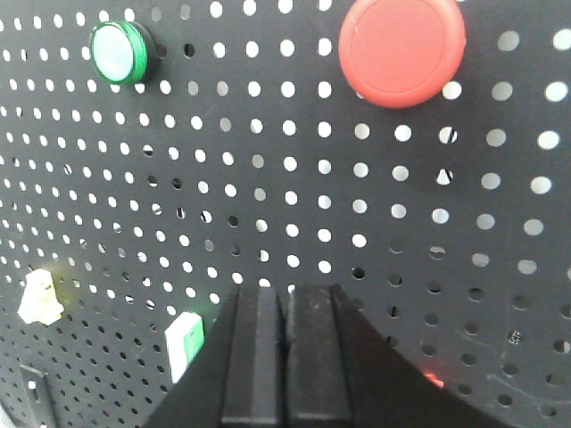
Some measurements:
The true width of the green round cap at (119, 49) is 26 mm.
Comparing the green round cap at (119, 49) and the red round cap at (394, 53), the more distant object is the green round cap.
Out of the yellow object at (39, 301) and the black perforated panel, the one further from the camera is the yellow object.
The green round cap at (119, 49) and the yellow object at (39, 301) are 193 mm apart.
